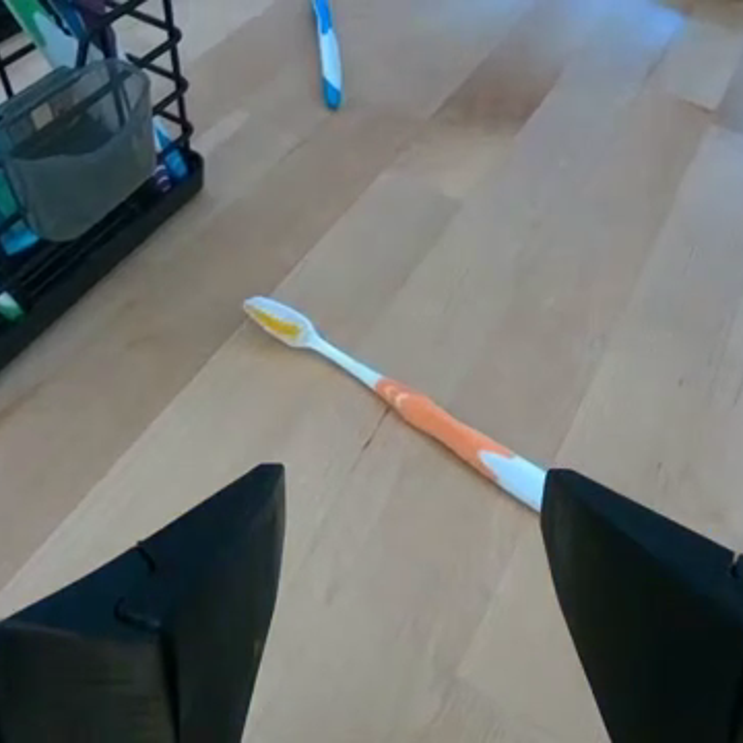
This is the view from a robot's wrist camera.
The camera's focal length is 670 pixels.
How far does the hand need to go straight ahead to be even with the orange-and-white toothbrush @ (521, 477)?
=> 13.0 centimeters.
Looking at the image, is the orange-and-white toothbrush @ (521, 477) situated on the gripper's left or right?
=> My answer: right.
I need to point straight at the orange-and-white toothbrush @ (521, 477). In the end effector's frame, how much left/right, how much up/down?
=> Shift 5.4 centimeters to the right and 6.7 centimeters down.
